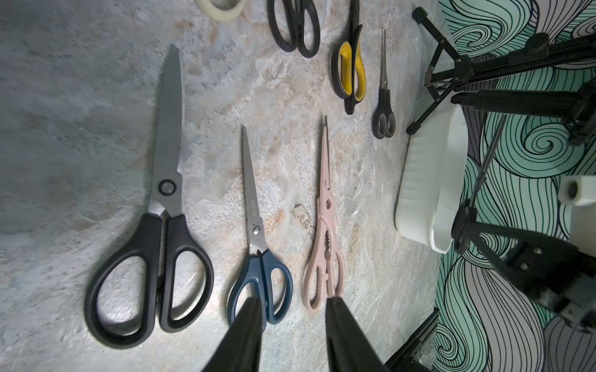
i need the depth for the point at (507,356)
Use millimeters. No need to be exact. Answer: 578
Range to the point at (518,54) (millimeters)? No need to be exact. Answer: 302
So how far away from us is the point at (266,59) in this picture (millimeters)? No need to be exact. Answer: 177
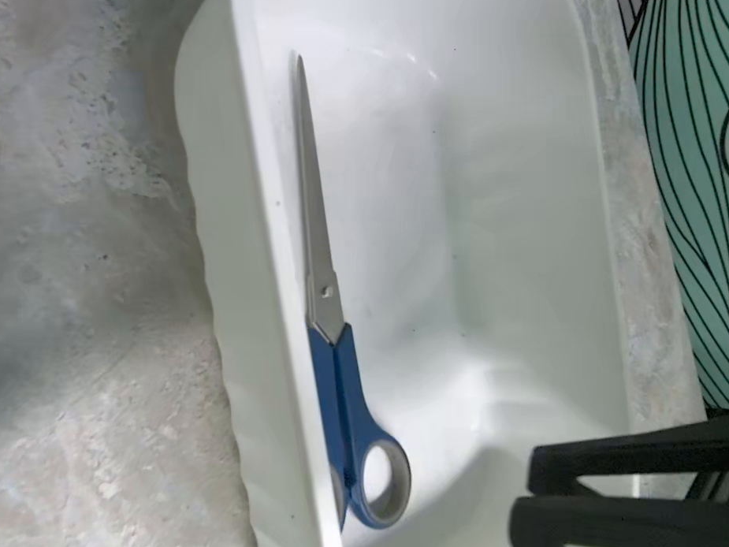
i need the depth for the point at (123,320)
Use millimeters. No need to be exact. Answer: 158
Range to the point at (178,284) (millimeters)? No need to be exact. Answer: 172
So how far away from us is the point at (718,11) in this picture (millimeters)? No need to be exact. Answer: 452
